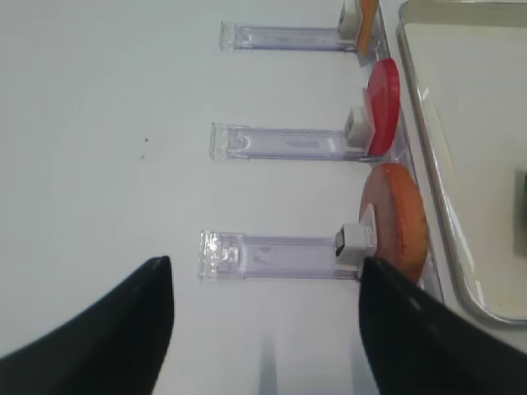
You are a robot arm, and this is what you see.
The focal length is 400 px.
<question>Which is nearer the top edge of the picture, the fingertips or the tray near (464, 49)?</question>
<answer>The tray near (464, 49) is closer to the top edge than the fingertips.</answer>
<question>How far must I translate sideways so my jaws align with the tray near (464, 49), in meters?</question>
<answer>Best guess: 0.23 m to the right.</answer>
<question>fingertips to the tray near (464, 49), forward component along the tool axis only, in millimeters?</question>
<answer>377 mm.</answer>
